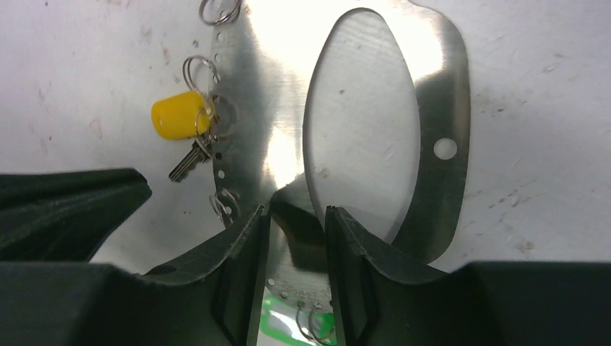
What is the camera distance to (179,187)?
0.613ft

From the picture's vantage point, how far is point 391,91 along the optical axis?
133 millimetres

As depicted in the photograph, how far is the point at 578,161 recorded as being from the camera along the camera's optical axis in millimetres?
115

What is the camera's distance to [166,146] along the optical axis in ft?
0.601

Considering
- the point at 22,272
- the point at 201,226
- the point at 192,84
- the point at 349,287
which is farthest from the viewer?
the point at 201,226

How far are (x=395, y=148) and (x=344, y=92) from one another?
0.033 meters

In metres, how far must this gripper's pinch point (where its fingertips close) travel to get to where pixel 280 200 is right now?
0.015

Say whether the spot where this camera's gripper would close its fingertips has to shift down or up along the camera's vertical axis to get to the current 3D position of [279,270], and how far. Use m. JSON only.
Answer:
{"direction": "down", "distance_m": 0.035}

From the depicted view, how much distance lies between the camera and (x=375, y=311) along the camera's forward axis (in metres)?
0.062

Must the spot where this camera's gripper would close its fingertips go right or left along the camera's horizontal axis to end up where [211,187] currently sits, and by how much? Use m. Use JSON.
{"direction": "left", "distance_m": 0.049}

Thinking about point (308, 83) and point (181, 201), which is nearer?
point (308, 83)

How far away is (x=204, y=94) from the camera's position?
0.165 meters

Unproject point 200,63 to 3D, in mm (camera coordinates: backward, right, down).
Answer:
(-162, -53, -57)

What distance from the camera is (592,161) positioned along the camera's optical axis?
0.374 feet

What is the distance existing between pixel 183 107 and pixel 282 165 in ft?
0.200

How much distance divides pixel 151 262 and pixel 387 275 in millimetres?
195

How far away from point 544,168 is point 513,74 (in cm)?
3.8

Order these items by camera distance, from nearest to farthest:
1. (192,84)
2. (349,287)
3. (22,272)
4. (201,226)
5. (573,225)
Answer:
(22,272) < (349,287) < (573,225) < (192,84) < (201,226)

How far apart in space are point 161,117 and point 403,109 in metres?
0.126

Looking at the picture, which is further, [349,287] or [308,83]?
[308,83]

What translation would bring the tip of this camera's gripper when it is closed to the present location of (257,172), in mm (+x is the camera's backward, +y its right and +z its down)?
(-13, -21, -18)

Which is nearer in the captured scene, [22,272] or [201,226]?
[22,272]

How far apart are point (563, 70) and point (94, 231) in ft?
0.653

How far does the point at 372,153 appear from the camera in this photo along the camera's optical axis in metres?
0.142

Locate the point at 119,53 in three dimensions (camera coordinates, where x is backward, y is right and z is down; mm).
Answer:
(-179, -106, -69)

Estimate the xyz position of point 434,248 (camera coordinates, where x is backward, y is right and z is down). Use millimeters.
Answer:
(-142, 60, 34)

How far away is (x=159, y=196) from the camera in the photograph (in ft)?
0.638
